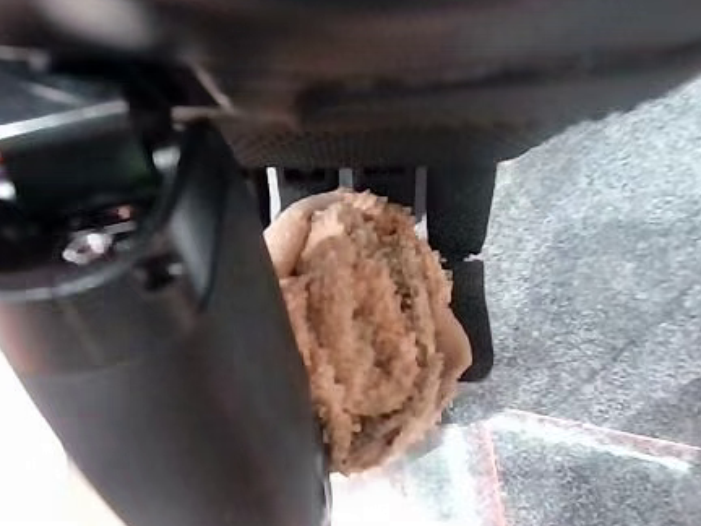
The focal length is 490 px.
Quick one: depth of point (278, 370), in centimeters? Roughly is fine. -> 7 cm
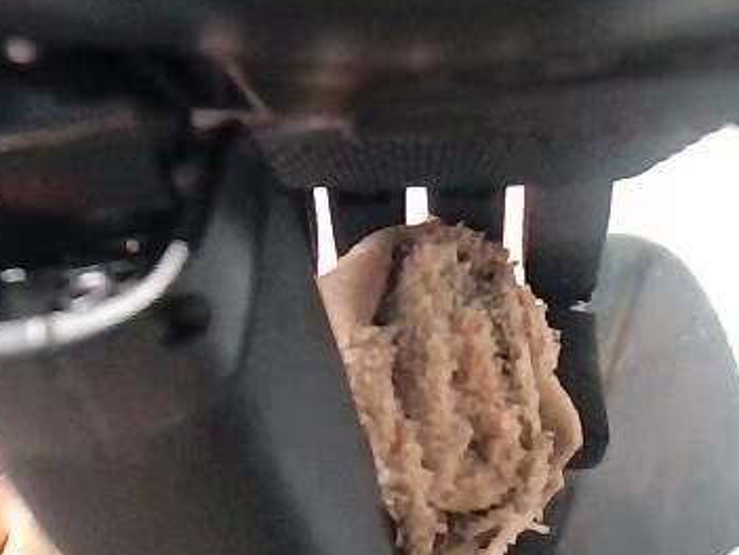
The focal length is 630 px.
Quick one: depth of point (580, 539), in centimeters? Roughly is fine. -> 13 cm
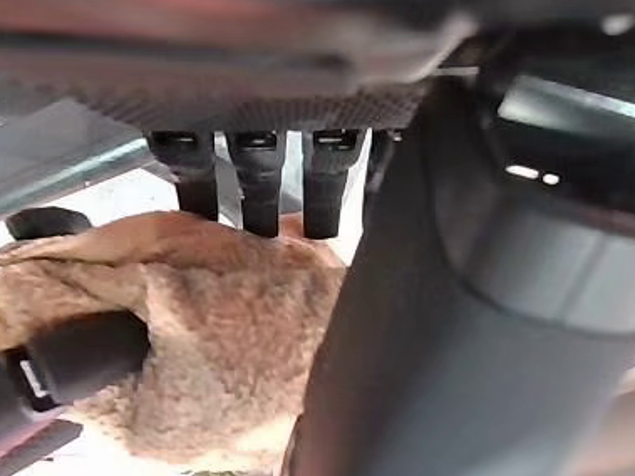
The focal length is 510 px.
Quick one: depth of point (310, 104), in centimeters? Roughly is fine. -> 8 cm
